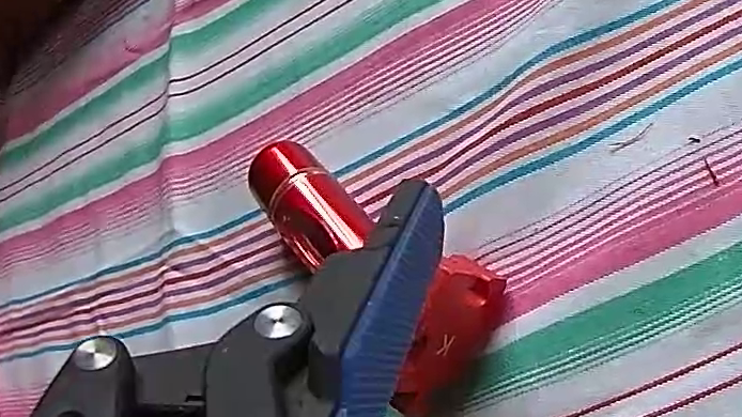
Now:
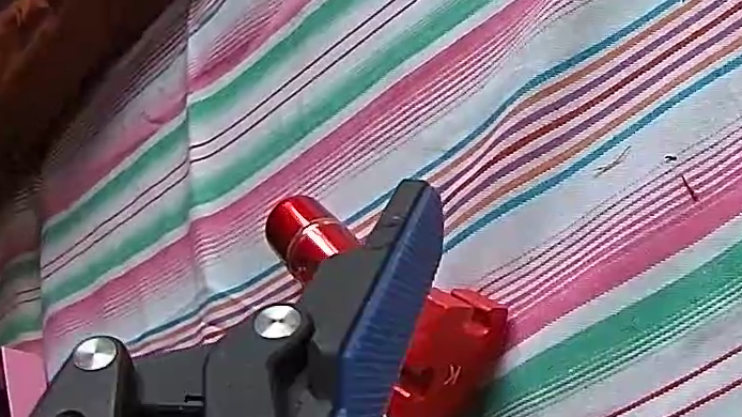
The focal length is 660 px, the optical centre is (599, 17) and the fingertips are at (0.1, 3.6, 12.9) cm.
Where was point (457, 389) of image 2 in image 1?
[447, 361]
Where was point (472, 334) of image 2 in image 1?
[468, 304]
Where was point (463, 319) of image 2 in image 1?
[460, 288]
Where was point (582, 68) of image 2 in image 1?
[606, 40]
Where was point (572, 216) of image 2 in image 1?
[584, 190]
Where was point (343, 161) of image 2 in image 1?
[338, 110]
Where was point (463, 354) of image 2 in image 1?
[458, 324]
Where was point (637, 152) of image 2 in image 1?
[659, 131]
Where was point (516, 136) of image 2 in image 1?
[531, 102]
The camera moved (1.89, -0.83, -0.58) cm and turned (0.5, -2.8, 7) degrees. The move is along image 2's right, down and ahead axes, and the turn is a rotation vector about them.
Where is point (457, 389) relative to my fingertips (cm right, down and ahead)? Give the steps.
In image 1: (447, 361)
Lens distortion: too large to triangulate
Depth by eye ~ 16.2 cm
Right of the camera ~ -4.0 cm
Down from the camera ~ 10.5 cm
From the fingertips = (right, down, depth) - fingertips = (-4.0, 10.5, 16.2) - (0.1, 3.6, 12.9) = (-4.1, 6.9, 3.3) cm
Between the fingers? no
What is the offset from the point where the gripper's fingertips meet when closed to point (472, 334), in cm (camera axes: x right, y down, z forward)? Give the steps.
In image 1: (468, 304)
Lens distortion: too large to triangulate
Depth by eye ~ 16.8 cm
Right of the camera ~ -3.6 cm
Down from the camera ~ 8.9 cm
From the fingertips = (right, down, depth) - fingertips = (-3.6, 8.9, 16.8) - (0.1, 3.6, 12.9) = (-3.7, 5.3, 3.9) cm
Between the fingers? no
